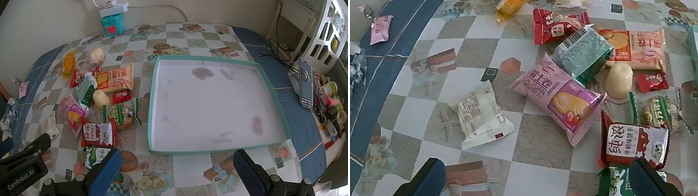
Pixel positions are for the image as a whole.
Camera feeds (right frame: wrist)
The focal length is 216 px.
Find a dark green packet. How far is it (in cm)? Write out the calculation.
Position in the image: (585, 51)
Endpoints: (566, 37), (598, 68)
Size in the image = √((598 - 566)² + (68 - 37)²) = 45 px
Real size ≈ 5.7 cm
Distance from the camera = focal length × real size / size in the image = 216 × 5.7 / 45 = 27.4 cm
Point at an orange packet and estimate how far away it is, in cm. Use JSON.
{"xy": [639, 49], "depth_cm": 25.8}
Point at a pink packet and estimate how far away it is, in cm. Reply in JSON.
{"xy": [559, 99], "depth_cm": 23.3}
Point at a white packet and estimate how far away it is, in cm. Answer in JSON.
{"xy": [481, 117], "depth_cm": 25.2}
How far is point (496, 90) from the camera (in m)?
0.293
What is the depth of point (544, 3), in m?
0.372
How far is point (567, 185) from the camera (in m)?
0.219
